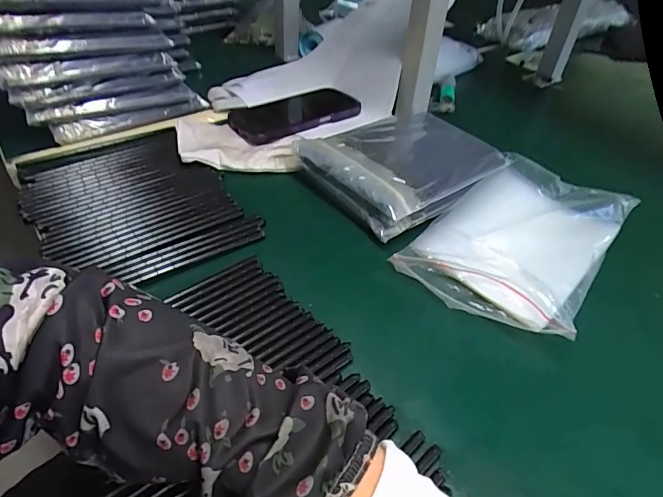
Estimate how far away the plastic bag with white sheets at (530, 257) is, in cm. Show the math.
Edges: (395, 252), (575, 338)
Real size ≈ 18.9 cm
Size in the image = √((575 − 395)² + (338 − 252)²) = 199 px
Focal length ≈ 460 px
Distance from the camera = focal length × real size ÷ size in the image = 460 × 18.9 ÷ 199 = 43.7 cm
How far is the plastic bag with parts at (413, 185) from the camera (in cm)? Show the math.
Edges: (296, 143), (505, 162)
Real size ≈ 22.8 cm
Size in the image = √((505 − 296)² + (162 − 143)²) = 210 px
Distance from the camera = focal length × real size ÷ size in the image = 460 × 22.8 ÷ 210 = 49.9 cm
